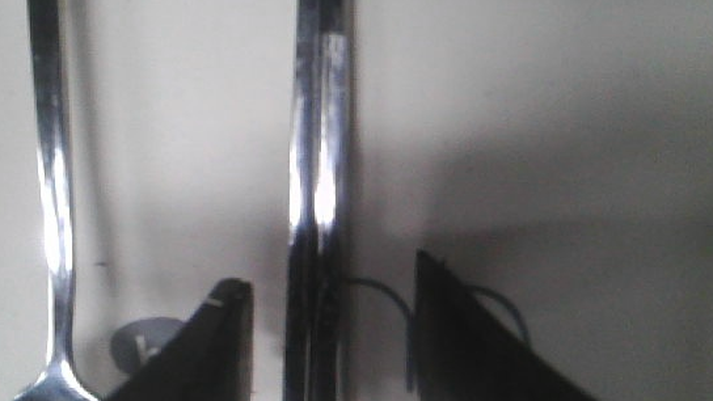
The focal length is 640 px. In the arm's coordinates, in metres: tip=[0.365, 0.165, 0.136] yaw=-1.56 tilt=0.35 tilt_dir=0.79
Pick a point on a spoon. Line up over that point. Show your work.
Spoon: pixel (57, 399)
Going straight down, the gripper lands at: (359, 296)
Gap right in the picture ≈ -0.058 m
Gap up in the picture ≈ -0.018 m
Picture right, in the arm's axes = (cos(yaw), sin(yaw)) = (cos(-1.56), sin(-1.56)) = (0.011, -1.000)
Picture up, in the arm's axes = (-sin(yaw), cos(yaw)) = (1.000, 0.011)
Move = gap right · picture right + gap up · picture up = -0.058 · (0.011, -1.000) + (-0.018) · (1.000, 0.011) = (-0.019, 0.058) m
New position = tip + move = (0.365, 0.165) + (-0.019, 0.058) = (0.346, 0.223) m
Distance to move = √((-0.019)² + 0.058²) = 0.061 m
Lined up to begin with (within 0.02 m)? 0.061 ≥ 0.02, so no
